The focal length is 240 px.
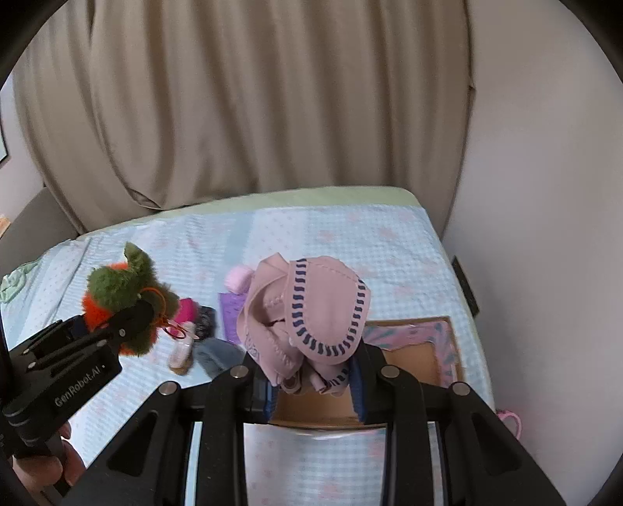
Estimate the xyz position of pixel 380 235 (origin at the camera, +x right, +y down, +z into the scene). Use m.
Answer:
(0.185, -0.077, 0.623)

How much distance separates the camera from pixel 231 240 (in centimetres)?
68.5

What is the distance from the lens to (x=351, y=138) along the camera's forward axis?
2.439 ft

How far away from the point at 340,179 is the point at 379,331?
0.648 m

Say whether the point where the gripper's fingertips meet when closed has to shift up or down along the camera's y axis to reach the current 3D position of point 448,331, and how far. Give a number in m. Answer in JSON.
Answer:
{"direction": "down", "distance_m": 0.076}

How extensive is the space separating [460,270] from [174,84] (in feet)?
3.942

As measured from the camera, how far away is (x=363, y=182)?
0.861 metres

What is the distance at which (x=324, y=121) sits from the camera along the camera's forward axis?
26.84 inches

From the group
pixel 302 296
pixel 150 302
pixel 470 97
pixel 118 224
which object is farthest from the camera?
pixel 118 224

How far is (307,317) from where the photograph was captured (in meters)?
0.088

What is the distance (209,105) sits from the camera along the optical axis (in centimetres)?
61.7

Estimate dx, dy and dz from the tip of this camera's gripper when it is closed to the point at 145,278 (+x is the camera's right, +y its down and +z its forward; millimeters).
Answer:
(-110, -27, 0)

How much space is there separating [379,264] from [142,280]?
0.515 meters

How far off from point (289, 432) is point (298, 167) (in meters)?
0.815

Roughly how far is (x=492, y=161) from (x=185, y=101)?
0.968 m

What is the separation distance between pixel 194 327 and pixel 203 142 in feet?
2.095

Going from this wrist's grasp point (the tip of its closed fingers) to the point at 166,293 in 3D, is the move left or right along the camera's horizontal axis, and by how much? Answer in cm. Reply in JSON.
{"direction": "left", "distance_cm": 9.8}

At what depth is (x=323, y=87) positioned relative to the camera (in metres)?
0.601

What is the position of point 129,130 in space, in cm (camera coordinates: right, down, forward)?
(-68.8, -50.8, 59.8)

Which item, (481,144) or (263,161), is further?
(263,161)

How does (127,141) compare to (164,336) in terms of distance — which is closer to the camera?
(164,336)

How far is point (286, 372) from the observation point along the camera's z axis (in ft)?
0.272

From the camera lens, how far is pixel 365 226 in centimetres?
65.3

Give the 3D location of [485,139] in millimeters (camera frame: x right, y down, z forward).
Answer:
(485, -349, 466)

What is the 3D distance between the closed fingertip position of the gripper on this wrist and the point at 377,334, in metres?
0.288

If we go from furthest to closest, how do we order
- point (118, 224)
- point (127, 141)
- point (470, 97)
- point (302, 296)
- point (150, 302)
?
point (118, 224), point (127, 141), point (470, 97), point (150, 302), point (302, 296)

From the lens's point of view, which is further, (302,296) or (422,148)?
(422,148)
